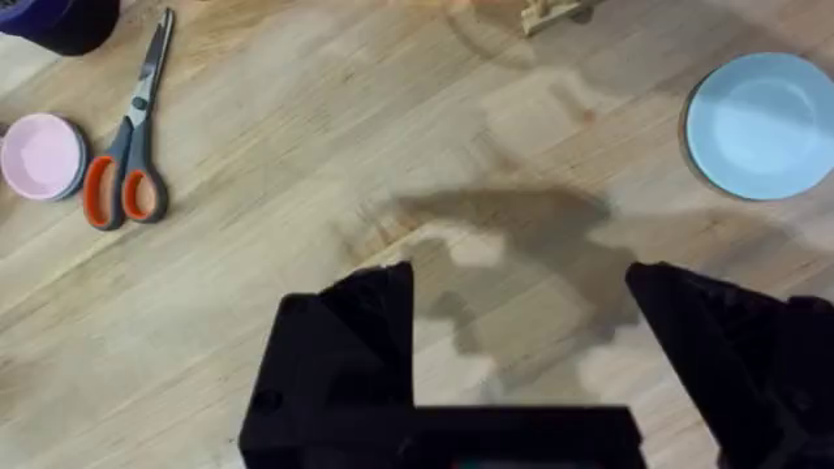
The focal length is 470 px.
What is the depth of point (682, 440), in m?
0.378
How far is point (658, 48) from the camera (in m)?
0.385
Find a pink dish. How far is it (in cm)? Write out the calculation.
Position in the image: (42, 155)
Edge pixels: (44, 112), (44, 199)
Apparent span = 199 - 112 = 87 px
Real span ≈ 8.0 cm
Distance = focal length · real span / apparent span = 470 · 8.0 / 87 = 43.2 cm
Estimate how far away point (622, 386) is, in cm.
38.4
